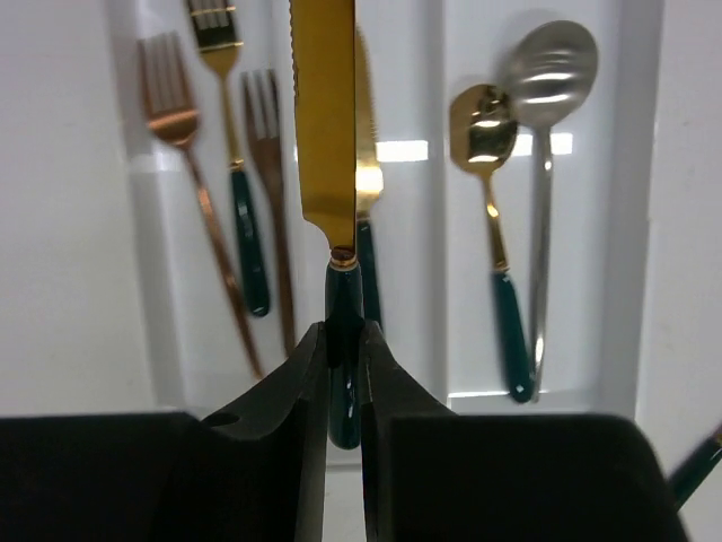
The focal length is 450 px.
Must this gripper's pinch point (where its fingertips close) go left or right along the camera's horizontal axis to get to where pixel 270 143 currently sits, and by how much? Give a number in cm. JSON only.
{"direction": "left", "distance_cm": 4.5}

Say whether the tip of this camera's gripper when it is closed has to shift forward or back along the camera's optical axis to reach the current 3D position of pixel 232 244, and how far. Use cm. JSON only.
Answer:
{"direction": "forward", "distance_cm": 10.6}

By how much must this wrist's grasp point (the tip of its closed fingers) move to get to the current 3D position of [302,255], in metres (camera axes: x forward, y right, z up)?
(0.109, -0.030, 0.030)

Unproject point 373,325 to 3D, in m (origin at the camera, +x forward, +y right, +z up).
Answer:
(0.137, 0.003, -0.016)

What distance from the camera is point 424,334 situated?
26.8cm

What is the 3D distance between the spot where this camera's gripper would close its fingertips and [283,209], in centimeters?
12.1

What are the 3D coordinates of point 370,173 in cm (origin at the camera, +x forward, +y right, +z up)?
(24.9, 0.4, 5.6)

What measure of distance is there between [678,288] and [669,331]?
0.090 feet

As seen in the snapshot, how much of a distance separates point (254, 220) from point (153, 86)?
0.086 meters

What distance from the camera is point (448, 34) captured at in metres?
0.236

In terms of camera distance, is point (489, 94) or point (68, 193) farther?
point (68, 193)

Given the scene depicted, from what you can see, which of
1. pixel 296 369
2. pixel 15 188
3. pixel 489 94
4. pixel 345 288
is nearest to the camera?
pixel 296 369

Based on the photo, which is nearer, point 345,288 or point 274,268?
point 345,288

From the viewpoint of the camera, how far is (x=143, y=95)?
0.230 metres

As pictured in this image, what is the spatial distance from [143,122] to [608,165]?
0.859 ft

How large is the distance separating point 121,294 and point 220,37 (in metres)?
0.157

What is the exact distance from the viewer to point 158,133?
23.3 centimetres

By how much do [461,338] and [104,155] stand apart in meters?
0.233

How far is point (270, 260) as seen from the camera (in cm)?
25.6

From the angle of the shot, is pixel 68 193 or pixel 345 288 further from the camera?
pixel 68 193

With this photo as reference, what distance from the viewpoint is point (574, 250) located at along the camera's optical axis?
26.0 cm

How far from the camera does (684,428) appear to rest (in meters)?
0.288

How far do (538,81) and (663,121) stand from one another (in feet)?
0.275

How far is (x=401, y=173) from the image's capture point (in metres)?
0.250

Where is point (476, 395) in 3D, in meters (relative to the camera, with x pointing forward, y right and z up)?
(0.276, 0.070, -0.075)

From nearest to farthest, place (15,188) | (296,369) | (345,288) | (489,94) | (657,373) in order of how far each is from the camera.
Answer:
(296,369), (345,288), (489,94), (15,188), (657,373)

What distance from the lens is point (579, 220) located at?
257 mm
